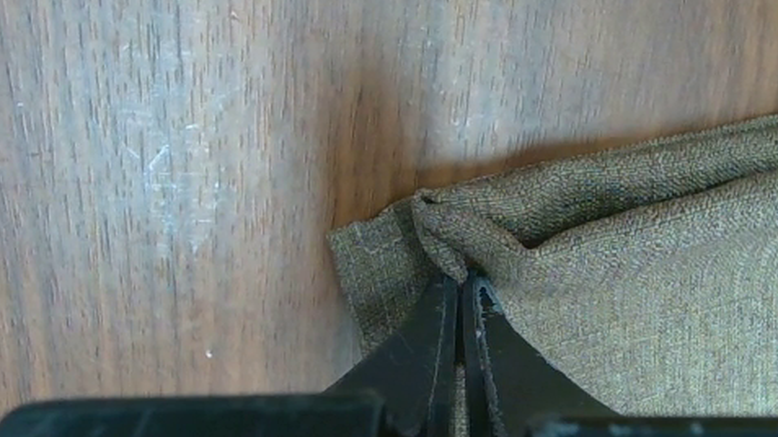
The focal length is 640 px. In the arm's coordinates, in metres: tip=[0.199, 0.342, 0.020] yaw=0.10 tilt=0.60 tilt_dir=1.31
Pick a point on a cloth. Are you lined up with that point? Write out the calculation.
Cloth: at (777, 263)
Where the gripper would land, going straight down: (451, 271)
Offset right in the image ≈ 0.087 m
Offset up in the image ≈ -0.003 m
Image right, in the arm's axes = (cos(yaw), sin(yaw)) = (cos(0.10), sin(0.10)) = (0.995, 0.100)
Image up, in the arm's axes = (-sin(yaw), cos(yaw)) = (-0.100, 0.995)
Move = offset right × image right + offset up × image up = 0.087 × (0.995, 0.100) + (-0.003) × (-0.100, 0.995) = (0.087, 0.006) m
New position = tip + move = (0.199, 0.342) + (0.087, 0.006) = (0.286, 0.348) m
Distance to move = √(0.087² + 0.006²) = 0.087 m
Lined up (within 0.02 m)? 0.087 ≥ 0.02, so no
